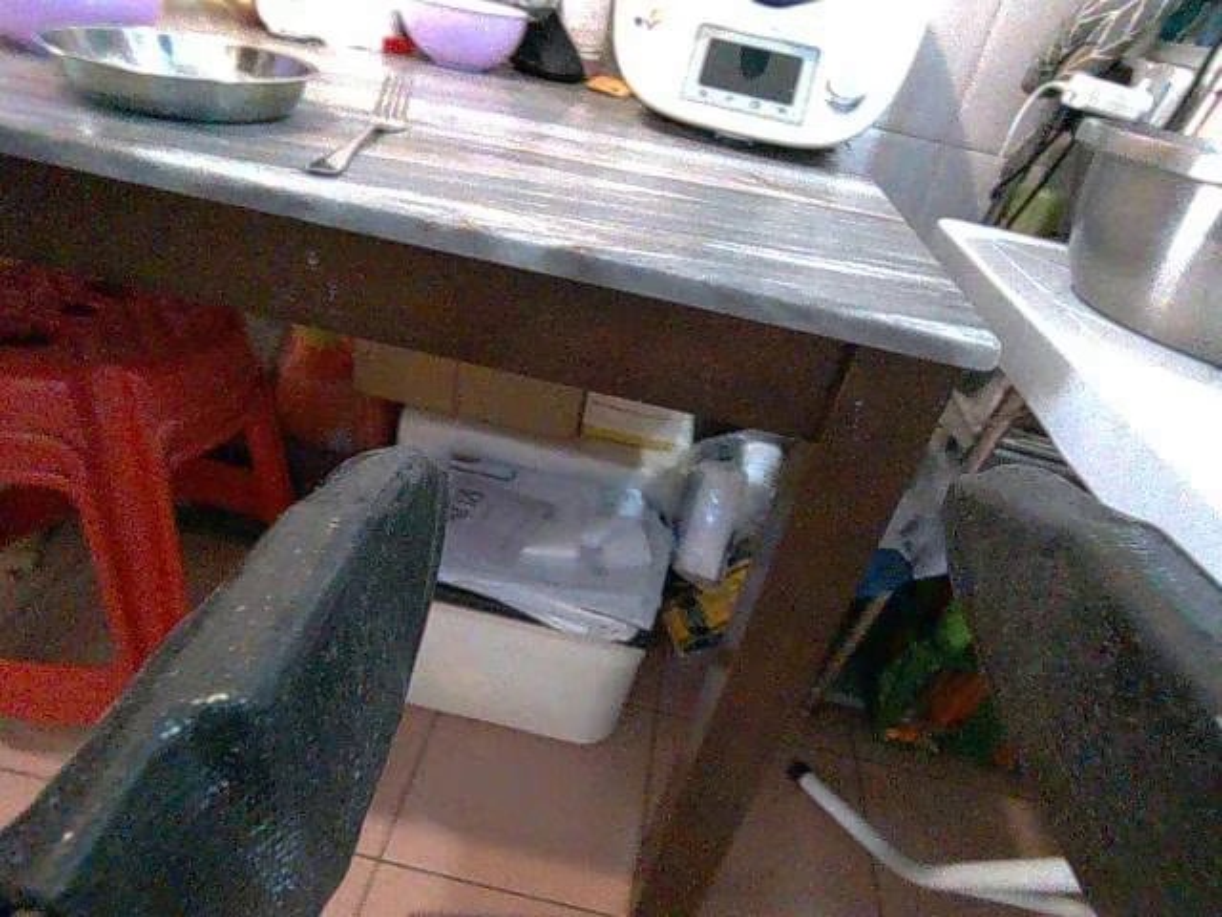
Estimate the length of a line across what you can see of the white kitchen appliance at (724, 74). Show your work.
Physical size ≈ 26.2 cm
Endpoints: (623, 74), (905, 74)
Size in pixels = 905 - 623 = 282 px
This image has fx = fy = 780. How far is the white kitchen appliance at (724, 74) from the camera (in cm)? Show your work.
Depth = focal length × physical size / size in pixels = 780 × 26.2 / 282 = 72.5 cm
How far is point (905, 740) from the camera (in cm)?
100.9
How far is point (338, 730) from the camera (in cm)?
6.9
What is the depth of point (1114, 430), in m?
0.38
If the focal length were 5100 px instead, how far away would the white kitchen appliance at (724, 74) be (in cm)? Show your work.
Depth = focal length × physical size / size in pixels = 5100 × 26.2 / 282 = 473.8 cm
